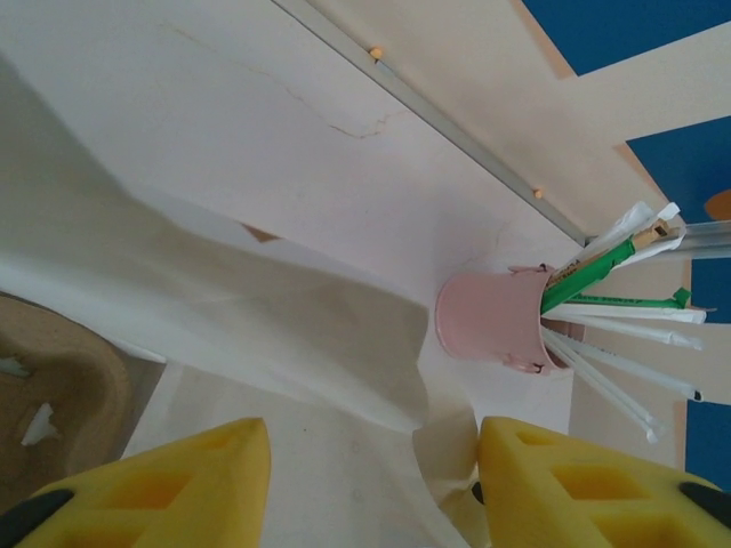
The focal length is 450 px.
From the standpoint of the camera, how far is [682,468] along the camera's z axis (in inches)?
24.03

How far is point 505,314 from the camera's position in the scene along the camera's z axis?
0.407 m

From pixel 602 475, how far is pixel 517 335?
0.343 meters

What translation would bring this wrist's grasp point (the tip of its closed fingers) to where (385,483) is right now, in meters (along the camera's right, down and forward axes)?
(0.015, 0.147, 0.293)

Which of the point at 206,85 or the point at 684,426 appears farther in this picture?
the point at 684,426

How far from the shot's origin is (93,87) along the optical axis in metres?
0.268

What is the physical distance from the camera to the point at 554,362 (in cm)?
42.4

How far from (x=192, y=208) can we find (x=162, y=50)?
0.347ft

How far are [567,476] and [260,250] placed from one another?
28.5cm

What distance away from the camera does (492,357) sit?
43.6 centimetres

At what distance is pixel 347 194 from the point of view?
39.7 centimetres

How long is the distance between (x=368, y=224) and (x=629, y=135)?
0.320m

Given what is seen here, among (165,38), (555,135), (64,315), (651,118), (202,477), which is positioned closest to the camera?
(202,477)

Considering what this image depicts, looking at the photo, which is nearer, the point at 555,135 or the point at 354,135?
the point at 354,135

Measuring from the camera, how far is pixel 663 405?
647 mm

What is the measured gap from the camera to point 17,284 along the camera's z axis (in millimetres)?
217

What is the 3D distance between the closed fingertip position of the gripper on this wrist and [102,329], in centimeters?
20.9

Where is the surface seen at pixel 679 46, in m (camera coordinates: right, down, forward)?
(0.262, -0.190, 0.373)

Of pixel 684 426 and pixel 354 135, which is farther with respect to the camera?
pixel 684 426

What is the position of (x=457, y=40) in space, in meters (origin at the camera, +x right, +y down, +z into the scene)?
(0.084, -0.215, 0.411)

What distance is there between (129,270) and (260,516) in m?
0.196

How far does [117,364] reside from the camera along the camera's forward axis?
25.0 cm

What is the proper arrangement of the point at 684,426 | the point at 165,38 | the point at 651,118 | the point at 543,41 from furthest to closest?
the point at 684,426
the point at 651,118
the point at 543,41
the point at 165,38

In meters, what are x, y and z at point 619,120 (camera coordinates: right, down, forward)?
(0.270, -0.163, 0.473)

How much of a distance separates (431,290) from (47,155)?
13.31 inches

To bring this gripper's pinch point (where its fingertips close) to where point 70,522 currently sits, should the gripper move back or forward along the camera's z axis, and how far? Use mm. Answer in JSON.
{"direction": "back", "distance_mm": 37}

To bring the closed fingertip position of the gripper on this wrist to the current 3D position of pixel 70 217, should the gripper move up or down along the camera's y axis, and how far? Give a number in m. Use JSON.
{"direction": "up", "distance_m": 0.065}
